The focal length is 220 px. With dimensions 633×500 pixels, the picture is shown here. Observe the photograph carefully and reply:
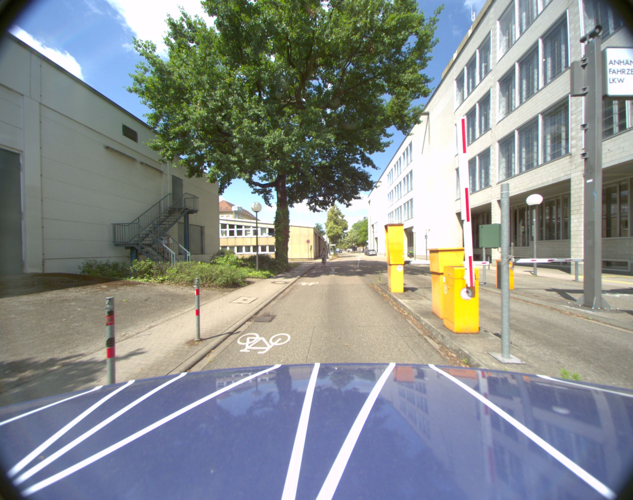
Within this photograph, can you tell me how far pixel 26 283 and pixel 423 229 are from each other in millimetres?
31940

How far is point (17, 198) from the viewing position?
7.56m

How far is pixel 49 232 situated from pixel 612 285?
68.7ft

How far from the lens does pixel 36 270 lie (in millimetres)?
7946

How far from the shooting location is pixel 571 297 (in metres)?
6.55

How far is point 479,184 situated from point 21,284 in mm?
25147

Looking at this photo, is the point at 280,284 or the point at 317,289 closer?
the point at 317,289

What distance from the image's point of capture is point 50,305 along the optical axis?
5.20 m

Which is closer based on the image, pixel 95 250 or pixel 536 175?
pixel 95 250

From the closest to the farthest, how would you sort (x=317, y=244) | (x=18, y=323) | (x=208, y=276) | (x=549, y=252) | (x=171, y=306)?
(x=18, y=323), (x=171, y=306), (x=208, y=276), (x=549, y=252), (x=317, y=244)

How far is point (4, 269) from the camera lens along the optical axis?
7.24 meters

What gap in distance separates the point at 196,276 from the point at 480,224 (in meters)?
25.2

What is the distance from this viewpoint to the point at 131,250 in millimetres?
10843

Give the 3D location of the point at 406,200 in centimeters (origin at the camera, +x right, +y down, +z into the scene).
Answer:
(1426, -833, 3596)

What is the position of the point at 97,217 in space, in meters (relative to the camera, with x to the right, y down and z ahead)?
(-10.00, -1.58, 10.07)

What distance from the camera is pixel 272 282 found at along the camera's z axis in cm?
1072

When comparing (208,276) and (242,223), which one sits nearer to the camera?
(208,276)

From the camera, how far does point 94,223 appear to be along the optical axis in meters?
9.96

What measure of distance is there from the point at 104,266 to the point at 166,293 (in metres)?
6.06

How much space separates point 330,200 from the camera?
65.8 feet

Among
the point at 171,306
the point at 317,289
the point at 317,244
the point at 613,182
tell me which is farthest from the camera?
the point at 317,244

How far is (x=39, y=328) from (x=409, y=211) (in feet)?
124

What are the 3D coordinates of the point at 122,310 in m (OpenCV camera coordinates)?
(-4.69, 1.40, 5.34)
